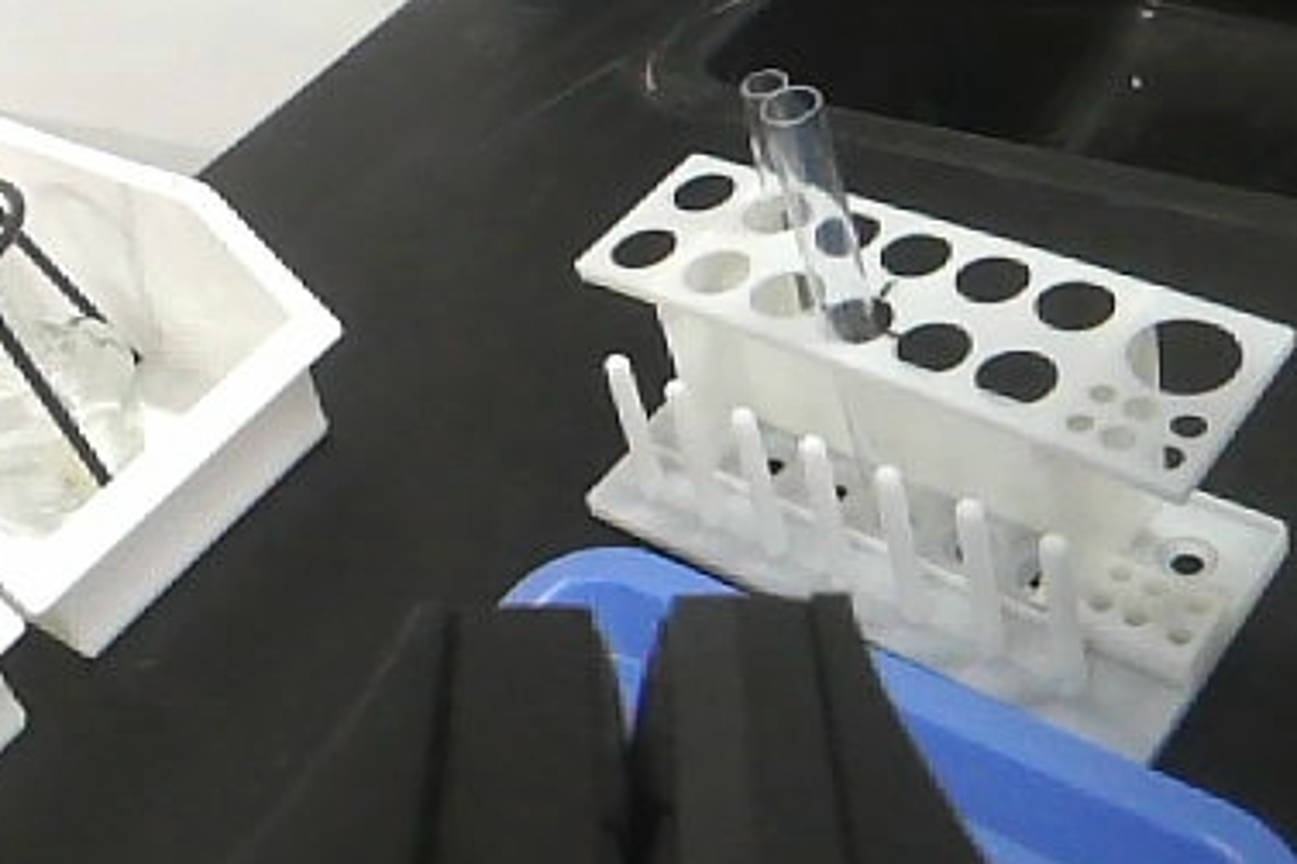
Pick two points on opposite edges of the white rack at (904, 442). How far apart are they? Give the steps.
Real span: about 20.2 cm
Edge pixels: (674, 369), (1277, 562)
Span in pixels = sqrt((1277 - 674)^2 + (562 - 369)^2) = 633 px
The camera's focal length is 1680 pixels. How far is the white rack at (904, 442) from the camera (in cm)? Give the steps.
Depth = focal length * real span / span in pixels = 1680 * 20.2 / 633 = 53.6 cm
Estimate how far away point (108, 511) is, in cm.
59.5
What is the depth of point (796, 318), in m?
0.530
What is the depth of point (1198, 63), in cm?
117.1
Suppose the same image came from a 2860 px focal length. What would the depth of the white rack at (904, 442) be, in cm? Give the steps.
Depth = focal length * real span / span in pixels = 2860 * 20.2 / 633 = 91.3 cm
